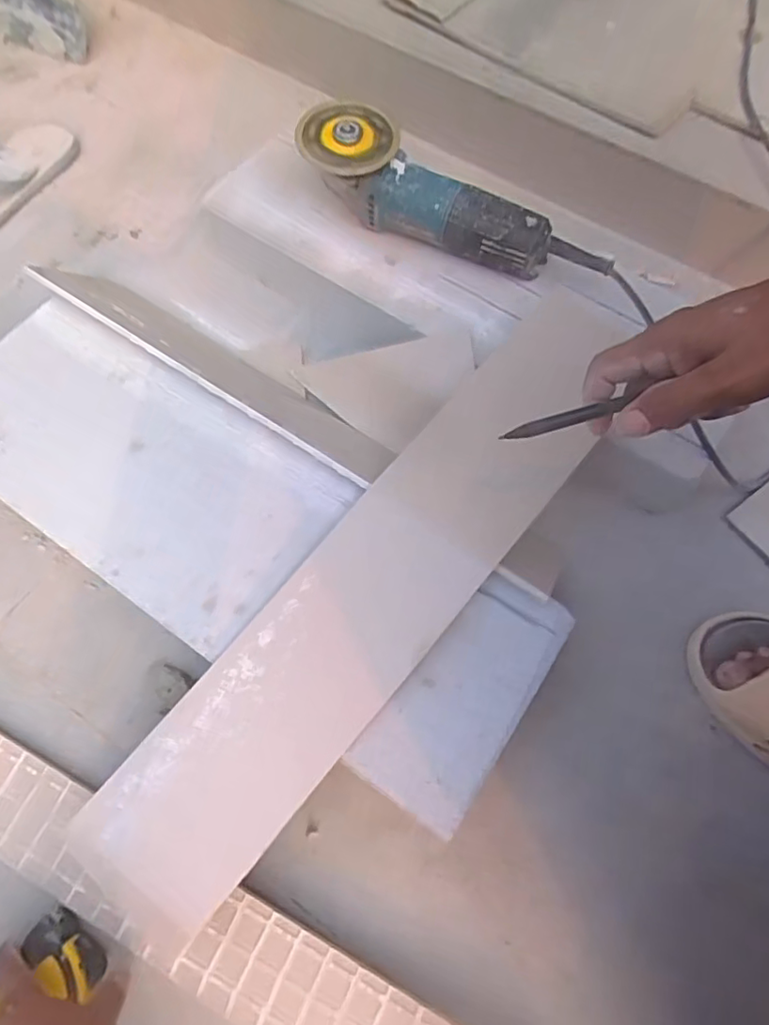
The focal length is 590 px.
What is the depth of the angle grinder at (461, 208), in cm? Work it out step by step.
Edge pixels: (326, 103), (599, 274)
Physical size ≈ 32.5 cm
Size in the image = sqrt((599 - 326)^2 + (274 - 103)^2) = 322 px
Distance from the camera = focal length * physical size / size in the image = 590 * 32.5 / 322 = 59.5 cm
